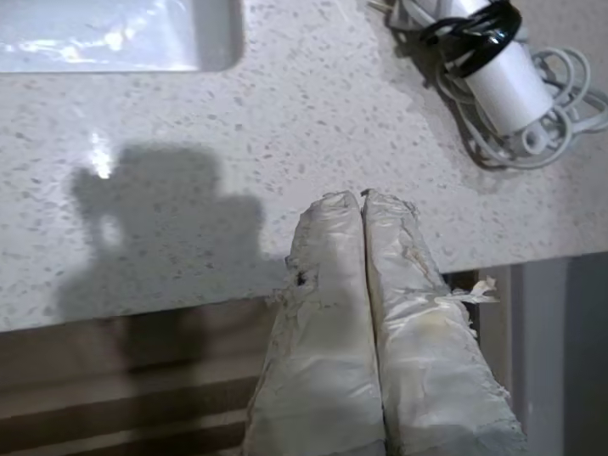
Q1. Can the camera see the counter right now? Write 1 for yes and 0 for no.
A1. 1

